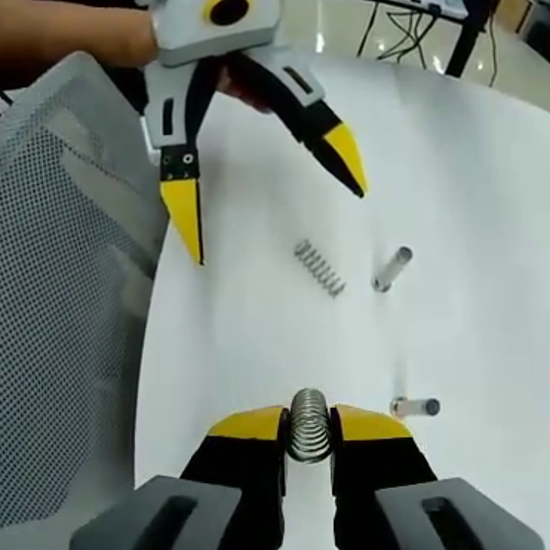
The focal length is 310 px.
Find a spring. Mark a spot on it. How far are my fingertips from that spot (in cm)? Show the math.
Where the fingertips would meet: pixel (307, 416), depth ≈ 12.5 cm
Spring: pixel (307, 254), depth ≈ 27.0 cm
Ahead = object depth − fingertip depth = 27.0 − 12.5 = 14.5 cm
Right of the fingertips ≈ 0.4 cm
Down from the fingertips ≈ -7.8 cm
Straight-line distance = √(ahead² + right² + down²) = √(14.5² + 0.4² + (-7.8)²) = 16.5 cm
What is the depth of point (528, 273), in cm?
27.8
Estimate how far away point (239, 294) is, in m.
0.254
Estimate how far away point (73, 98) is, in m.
0.173
